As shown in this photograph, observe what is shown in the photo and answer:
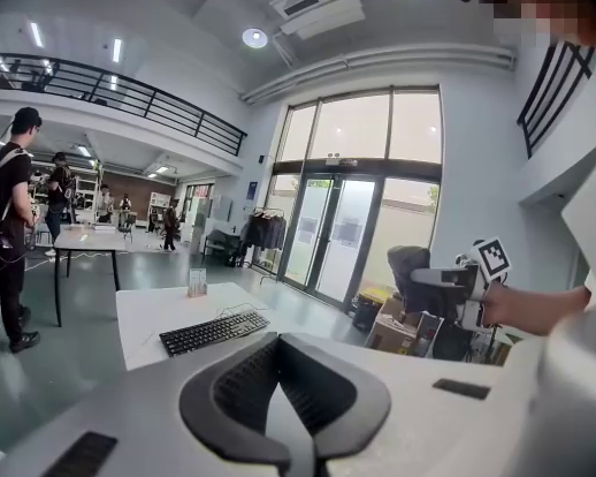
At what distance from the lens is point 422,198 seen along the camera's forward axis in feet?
8.199

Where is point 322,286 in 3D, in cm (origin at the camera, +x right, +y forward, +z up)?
(48.7, 326.9, -91.5)

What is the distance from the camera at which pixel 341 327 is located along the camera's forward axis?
238.6 cm

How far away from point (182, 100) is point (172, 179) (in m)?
3.454

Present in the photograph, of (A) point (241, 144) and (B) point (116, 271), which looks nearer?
(B) point (116, 271)

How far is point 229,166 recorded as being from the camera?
4.249 meters

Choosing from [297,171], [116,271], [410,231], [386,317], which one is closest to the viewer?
[116,271]

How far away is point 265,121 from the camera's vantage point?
4.172m

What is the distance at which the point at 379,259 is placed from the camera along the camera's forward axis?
2791 millimetres

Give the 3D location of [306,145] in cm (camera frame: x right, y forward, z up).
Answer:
(23.0, 377.9, 213.0)

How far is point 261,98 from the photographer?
3985 millimetres

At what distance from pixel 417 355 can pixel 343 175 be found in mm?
3049

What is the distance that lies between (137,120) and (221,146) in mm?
2242

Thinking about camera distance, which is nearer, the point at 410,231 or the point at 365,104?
the point at 410,231

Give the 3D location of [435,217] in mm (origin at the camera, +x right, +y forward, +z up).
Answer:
(2114, 2350, 347)

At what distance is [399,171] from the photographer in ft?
8.776

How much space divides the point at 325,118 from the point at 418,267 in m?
4.330

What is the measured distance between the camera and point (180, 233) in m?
5.747

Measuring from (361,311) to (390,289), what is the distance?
2.123ft

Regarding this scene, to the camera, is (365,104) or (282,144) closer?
(365,104)

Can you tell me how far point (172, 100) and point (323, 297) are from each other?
17.490 ft

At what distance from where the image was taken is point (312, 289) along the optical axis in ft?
10.953

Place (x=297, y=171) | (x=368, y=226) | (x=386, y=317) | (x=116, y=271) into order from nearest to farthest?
(x=116, y=271) < (x=386, y=317) < (x=368, y=226) < (x=297, y=171)
